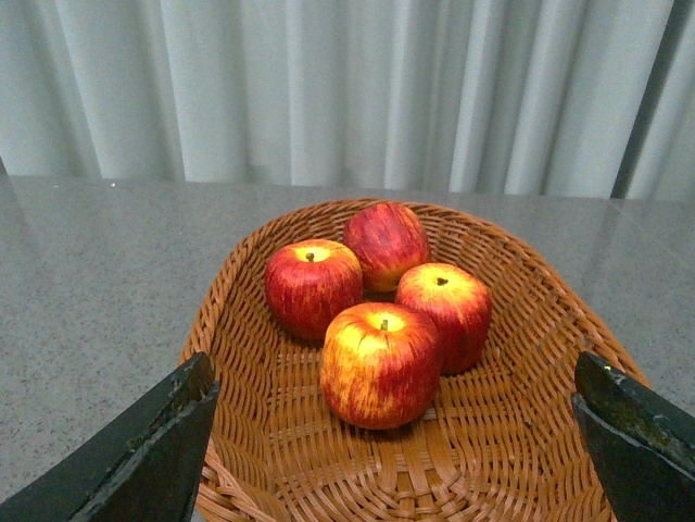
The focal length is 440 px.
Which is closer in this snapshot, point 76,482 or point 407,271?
point 76,482

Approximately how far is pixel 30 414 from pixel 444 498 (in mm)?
261

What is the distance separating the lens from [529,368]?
0.941 ft

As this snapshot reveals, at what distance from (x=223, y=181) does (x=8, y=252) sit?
295mm

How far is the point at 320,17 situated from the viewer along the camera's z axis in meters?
0.551

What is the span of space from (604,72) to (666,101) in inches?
3.59

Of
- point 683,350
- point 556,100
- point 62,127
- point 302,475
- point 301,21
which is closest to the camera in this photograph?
point 302,475

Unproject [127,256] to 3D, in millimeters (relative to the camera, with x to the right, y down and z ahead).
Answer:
(-233, -12, 458)

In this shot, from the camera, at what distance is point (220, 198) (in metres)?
0.606

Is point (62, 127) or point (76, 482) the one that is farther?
point (62, 127)

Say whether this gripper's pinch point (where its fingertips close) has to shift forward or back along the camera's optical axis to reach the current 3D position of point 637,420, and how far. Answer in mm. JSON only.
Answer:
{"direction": "back", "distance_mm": 23}

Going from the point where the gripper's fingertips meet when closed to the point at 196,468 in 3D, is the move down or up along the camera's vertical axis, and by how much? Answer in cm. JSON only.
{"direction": "down", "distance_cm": 2.0}

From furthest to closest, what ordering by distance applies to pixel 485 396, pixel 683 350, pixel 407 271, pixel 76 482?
pixel 683 350 → pixel 407 271 → pixel 485 396 → pixel 76 482

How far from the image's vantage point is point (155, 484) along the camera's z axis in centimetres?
7.3

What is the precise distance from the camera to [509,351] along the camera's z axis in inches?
12.18

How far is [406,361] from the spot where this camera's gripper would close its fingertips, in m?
0.132

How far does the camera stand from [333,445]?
24.6cm

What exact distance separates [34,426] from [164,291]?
156mm

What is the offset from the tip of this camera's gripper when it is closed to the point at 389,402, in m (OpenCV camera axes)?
(0.014, 0.051, 0.130)

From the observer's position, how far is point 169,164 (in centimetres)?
70.2

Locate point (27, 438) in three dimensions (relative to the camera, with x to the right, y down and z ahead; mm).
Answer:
(-194, 104, 260)

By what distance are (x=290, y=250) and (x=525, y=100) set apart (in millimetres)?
456

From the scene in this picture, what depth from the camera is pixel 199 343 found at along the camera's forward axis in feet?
0.783

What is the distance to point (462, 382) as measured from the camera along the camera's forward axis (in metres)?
0.292

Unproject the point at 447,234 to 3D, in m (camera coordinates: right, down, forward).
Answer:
(0.093, -0.030, 0.401)

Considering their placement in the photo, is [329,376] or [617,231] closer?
[329,376]

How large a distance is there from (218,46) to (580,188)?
56.2cm
